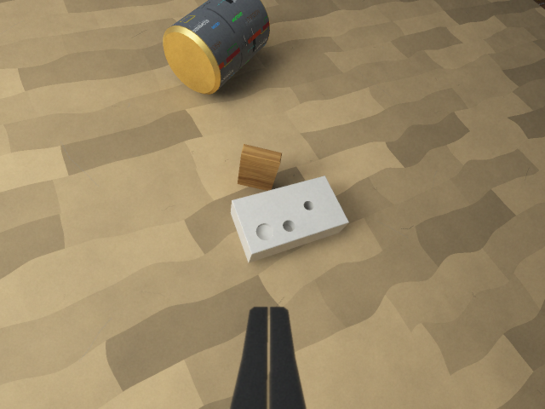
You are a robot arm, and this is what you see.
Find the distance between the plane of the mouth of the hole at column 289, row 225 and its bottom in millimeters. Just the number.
10

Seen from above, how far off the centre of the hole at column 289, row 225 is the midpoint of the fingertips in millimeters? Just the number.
98

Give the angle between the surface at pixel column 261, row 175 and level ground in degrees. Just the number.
90

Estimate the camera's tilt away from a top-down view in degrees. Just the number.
28

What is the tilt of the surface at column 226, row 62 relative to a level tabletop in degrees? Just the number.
72

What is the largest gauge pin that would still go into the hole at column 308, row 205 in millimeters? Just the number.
10

